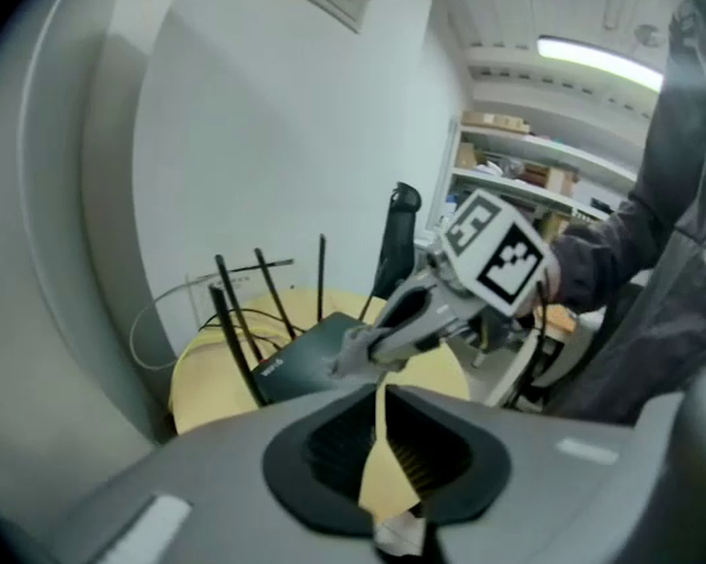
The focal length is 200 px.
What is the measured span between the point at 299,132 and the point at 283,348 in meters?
0.556

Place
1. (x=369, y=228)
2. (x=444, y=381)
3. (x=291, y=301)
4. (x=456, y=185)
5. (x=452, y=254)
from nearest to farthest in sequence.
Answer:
(x=452, y=254) < (x=444, y=381) < (x=291, y=301) < (x=369, y=228) < (x=456, y=185)

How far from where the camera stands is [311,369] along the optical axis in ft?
0.986

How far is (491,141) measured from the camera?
51.17 inches

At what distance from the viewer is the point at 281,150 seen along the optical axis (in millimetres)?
476

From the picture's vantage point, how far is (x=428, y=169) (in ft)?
3.897

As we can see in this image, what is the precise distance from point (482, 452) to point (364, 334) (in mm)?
160

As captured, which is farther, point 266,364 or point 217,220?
point 217,220

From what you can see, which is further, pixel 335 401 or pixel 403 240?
pixel 403 240

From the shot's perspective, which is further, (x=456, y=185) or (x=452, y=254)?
(x=456, y=185)

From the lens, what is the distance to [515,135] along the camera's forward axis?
1061 mm

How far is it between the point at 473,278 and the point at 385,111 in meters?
0.894

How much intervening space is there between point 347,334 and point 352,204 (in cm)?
65.2

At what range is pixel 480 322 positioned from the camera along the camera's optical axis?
0.144m

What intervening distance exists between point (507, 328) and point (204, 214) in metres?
0.586

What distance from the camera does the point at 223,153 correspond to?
380 millimetres

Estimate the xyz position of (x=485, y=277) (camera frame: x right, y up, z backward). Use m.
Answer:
(0.092, 0.004, -0.120)

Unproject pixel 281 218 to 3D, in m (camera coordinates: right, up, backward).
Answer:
(-0.209, 0.185, -0.558)

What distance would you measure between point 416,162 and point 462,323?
1.172m

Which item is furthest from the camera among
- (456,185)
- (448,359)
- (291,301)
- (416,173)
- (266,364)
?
(456,185)

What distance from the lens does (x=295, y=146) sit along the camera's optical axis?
0.499 meters

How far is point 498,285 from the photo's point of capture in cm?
12.2

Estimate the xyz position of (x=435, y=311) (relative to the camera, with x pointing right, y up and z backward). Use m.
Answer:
(0.074, -0.026, -0.167)
